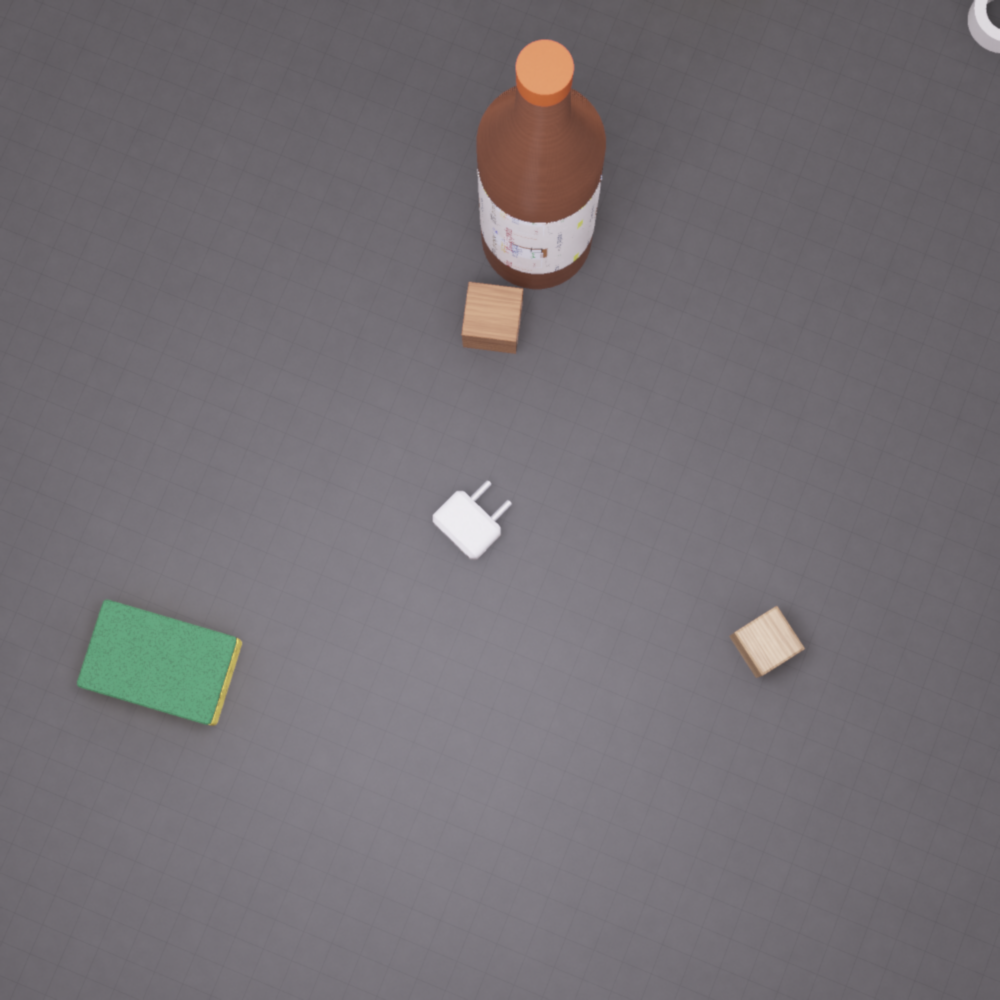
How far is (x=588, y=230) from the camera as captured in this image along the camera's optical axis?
1.169m

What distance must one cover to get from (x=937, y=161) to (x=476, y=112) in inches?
12.59

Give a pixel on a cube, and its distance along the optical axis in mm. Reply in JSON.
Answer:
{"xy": [766, 642], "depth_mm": 1175}

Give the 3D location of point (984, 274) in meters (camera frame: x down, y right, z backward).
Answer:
(-0.154, 0.331, -1.244)

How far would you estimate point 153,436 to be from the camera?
1.231 m

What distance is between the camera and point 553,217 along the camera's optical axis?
1.087 meters

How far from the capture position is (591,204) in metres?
1.112

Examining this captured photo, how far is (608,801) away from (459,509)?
0.215m

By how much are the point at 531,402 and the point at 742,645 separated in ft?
0.711

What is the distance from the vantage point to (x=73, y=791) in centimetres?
119.6

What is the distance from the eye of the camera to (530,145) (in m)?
1.020

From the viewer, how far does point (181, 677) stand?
1.178 m

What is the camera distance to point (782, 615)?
3.866ft

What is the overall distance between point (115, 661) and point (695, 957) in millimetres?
421

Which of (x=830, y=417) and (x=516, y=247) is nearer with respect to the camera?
(x=516, y=247)

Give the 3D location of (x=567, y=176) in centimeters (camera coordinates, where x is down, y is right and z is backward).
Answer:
(-18.5, 3.9, -104.5)

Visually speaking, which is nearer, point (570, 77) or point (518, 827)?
point (570, 77)

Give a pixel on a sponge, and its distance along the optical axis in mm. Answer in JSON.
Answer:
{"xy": [159, 662], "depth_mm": 1180}

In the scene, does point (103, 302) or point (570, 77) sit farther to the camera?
point (103, 302)
